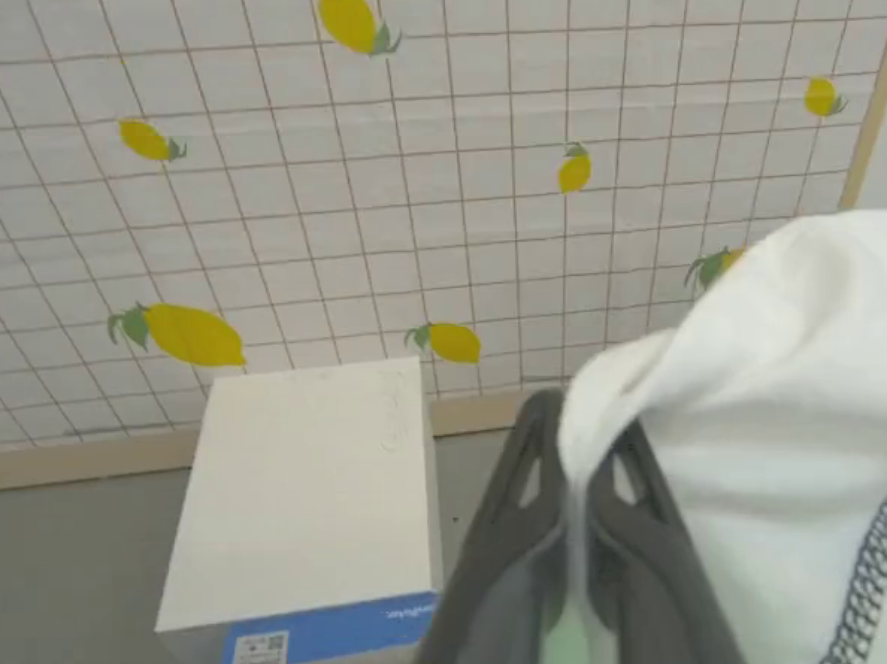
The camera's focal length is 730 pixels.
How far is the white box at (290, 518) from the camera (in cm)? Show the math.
True size ≈ 23.4 cm
Edge pixels: (177, 531), (436, 503)
Apparent size = √((436 − 177)² + (531 − 503)²) = 261 px
Depth = focal length × true size / apparent size = 730 × 23.4 / 261 = 65.4 cm
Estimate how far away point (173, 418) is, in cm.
81.4
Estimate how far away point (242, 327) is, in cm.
74.5
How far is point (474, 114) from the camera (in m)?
0.634
